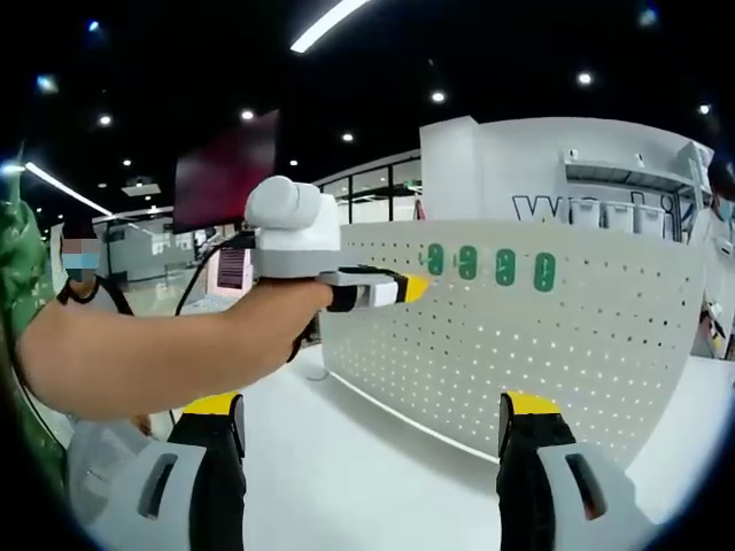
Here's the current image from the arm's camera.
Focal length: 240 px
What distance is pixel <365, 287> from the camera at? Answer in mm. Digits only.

212

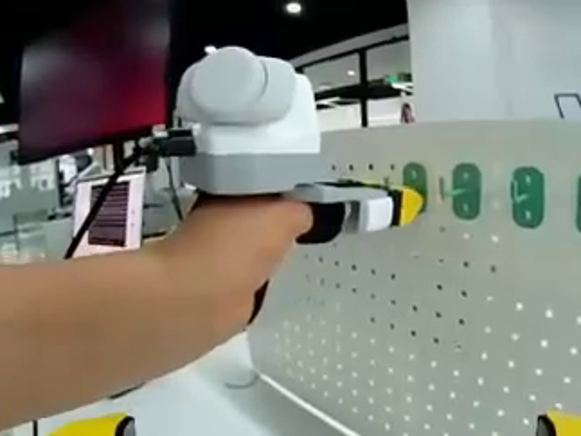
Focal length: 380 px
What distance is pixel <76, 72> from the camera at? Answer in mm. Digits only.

750

